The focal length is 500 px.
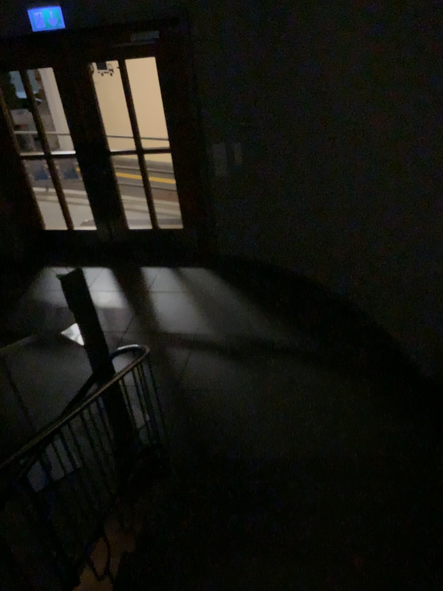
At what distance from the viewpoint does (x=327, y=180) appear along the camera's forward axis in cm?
414

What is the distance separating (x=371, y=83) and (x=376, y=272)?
142 centimetres

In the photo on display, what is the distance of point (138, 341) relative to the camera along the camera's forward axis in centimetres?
439

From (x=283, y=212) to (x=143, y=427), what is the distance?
8.00 feet

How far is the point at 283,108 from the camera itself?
4180mm

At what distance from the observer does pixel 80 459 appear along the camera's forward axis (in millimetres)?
2461

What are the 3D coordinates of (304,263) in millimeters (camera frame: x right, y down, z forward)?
(828, -255, 4883)

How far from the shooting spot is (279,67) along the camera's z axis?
13.2ft

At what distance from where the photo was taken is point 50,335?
4.70 m

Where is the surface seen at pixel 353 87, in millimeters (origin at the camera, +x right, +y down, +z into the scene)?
(941, -1428, 3521)

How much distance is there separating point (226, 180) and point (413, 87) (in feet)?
7.45

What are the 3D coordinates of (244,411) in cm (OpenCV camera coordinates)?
(18, 89, 363)

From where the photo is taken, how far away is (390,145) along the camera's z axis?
11.1 ft

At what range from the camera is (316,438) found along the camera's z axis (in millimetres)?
3324

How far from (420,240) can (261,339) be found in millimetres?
1562

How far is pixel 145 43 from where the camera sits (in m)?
4.58

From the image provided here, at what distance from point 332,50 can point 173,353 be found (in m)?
2.66
